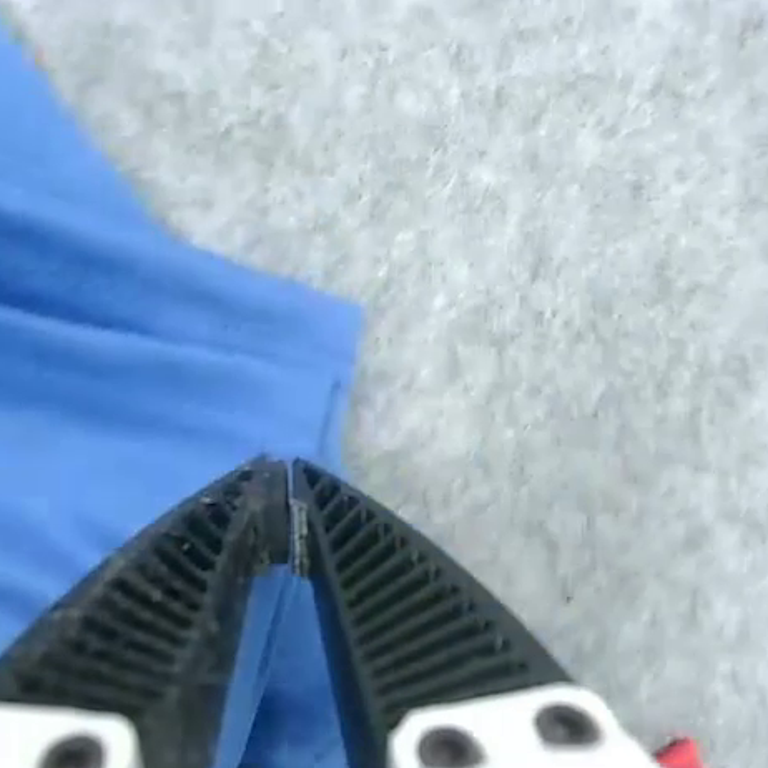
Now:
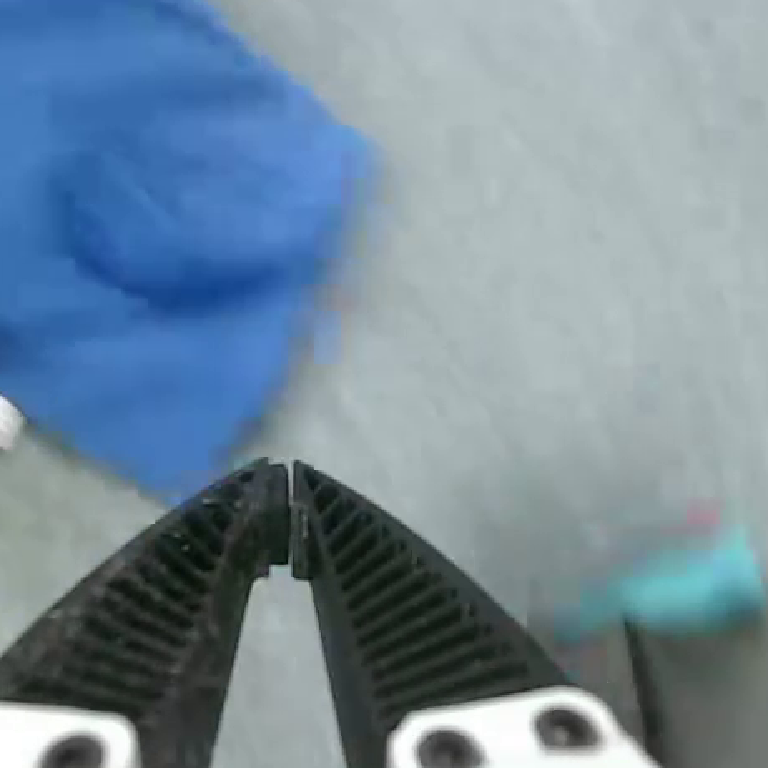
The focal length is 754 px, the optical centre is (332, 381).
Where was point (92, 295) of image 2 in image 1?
out of view
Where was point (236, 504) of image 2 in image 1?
on the gripper
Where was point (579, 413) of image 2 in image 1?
[515, 597]
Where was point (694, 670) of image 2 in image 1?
out of view
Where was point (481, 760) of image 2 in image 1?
on the gripper
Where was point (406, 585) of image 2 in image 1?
on the gripper
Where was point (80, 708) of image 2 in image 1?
on the gripper
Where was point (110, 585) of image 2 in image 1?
on the gripper
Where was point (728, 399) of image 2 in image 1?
[731, 587]
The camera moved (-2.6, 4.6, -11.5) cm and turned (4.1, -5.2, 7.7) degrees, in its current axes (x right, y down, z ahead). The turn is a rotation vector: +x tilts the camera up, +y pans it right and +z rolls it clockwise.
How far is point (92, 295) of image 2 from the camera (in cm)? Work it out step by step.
Same point in image 1: out of view, so can't triangulate
Estimated depth ≈ 25.2 cm
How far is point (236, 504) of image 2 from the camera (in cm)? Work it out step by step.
Same point in image 1: it moves with the camera, so can't triangulate
Estimated depth ≈ 12.2 cm
